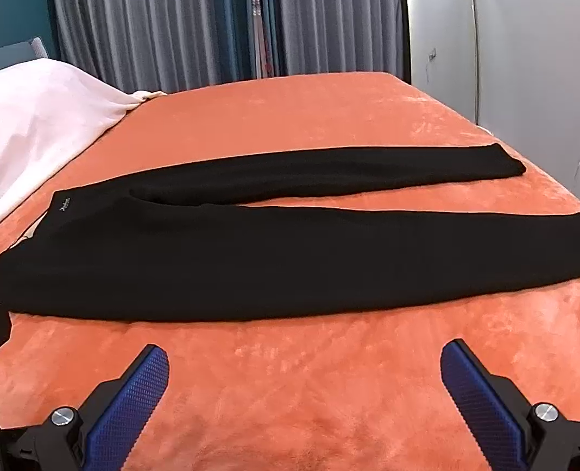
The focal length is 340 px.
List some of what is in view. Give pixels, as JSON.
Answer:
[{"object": "tall rounded mirror", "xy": [440, 30]}]

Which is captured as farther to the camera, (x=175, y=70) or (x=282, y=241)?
(x=175, y=70)

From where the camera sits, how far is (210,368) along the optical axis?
0.851ft

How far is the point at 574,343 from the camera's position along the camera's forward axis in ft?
0.705

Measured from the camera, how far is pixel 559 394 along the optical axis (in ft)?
0.596

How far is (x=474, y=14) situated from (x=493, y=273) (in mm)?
2369

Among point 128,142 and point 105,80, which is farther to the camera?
point 105,80

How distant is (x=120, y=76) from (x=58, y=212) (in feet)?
6.268

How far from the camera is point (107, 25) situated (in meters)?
1.734

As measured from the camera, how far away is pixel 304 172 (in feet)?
1.698

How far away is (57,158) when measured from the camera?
0.815m

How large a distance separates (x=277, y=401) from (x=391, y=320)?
0.406ft

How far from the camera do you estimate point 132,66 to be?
6.304ft

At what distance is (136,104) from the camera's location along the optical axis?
1421 millimetres

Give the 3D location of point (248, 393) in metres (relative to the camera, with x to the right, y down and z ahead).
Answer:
(-0.033, 0.121, 0.237)

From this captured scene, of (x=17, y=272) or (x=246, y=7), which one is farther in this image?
(x=246, y=7)

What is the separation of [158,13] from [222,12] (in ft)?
1.449

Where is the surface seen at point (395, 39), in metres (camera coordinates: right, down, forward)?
(0.664, -1.274, 1.833)
